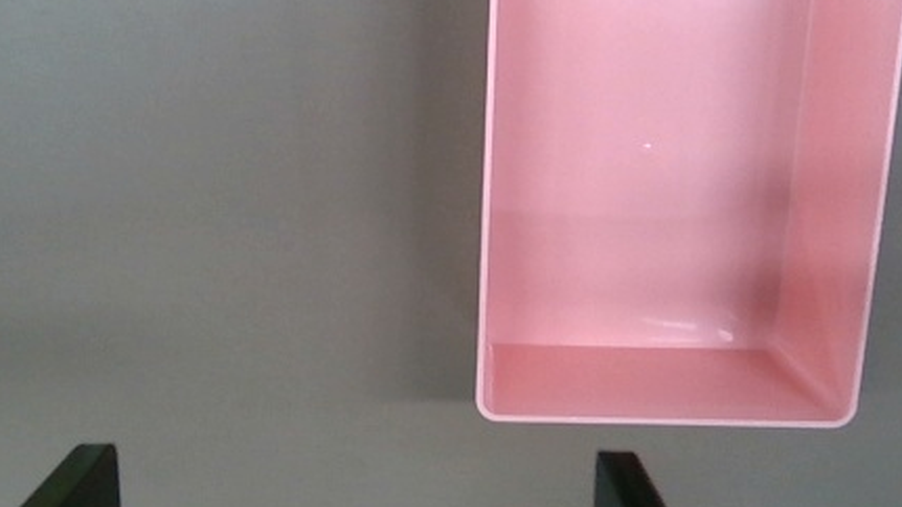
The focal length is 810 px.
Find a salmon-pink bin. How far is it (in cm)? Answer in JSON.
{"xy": [693, 61], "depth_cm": 56.4}
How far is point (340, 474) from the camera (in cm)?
62.7
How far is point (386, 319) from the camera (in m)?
0.604
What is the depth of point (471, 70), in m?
0.569
